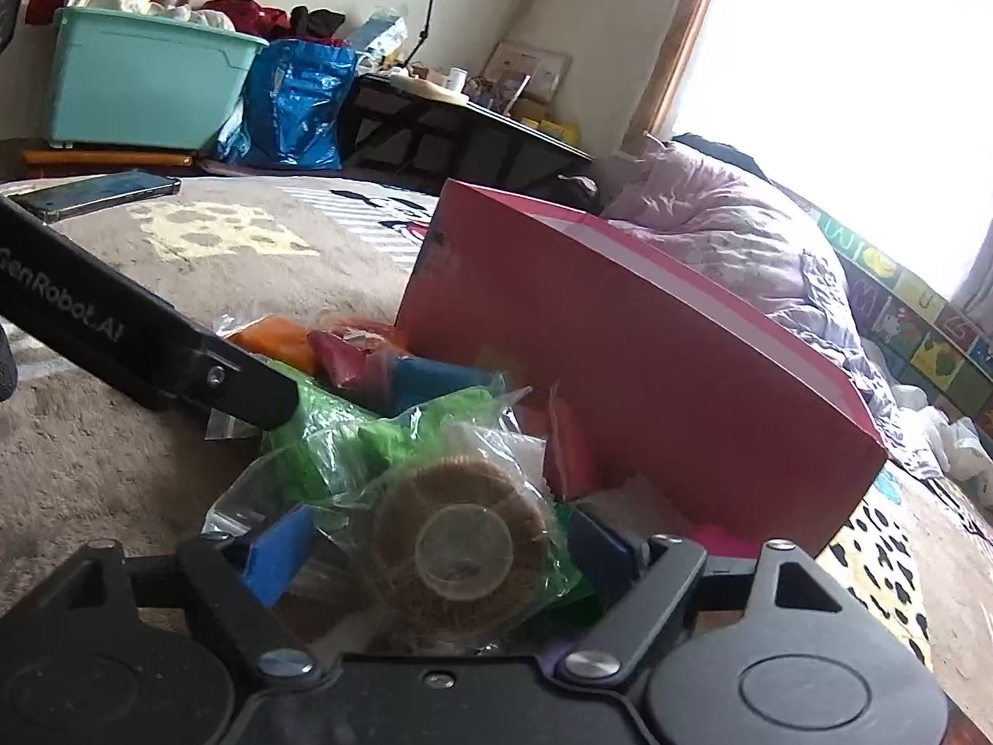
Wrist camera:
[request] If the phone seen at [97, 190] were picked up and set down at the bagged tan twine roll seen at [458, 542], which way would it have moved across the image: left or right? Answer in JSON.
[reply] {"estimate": "right"}
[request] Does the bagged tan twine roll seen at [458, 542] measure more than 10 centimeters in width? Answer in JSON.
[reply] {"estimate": false}
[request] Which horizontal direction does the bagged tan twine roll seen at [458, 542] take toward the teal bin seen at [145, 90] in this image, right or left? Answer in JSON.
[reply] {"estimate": "left"}
